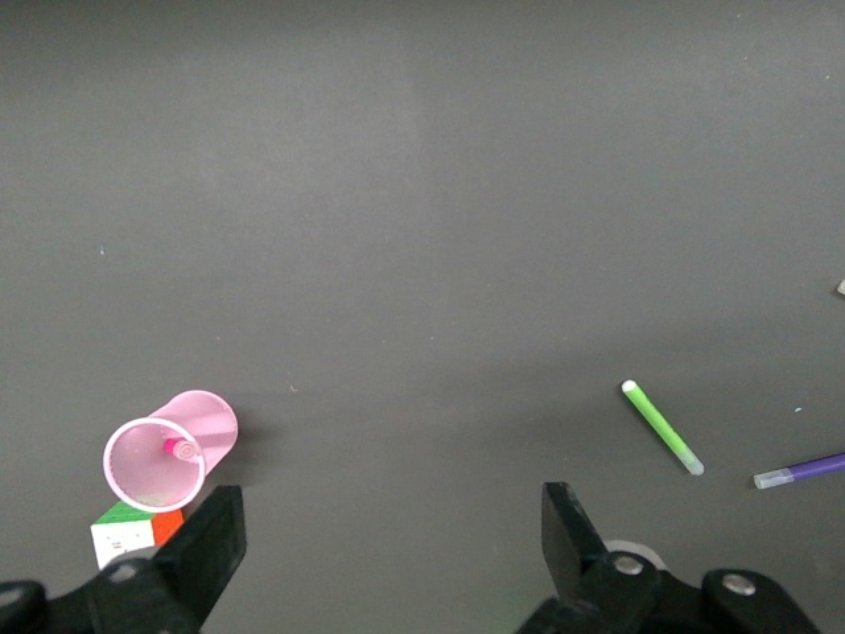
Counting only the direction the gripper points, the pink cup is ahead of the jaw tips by 13.4 in.
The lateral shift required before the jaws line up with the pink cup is 10.2 in to the left.
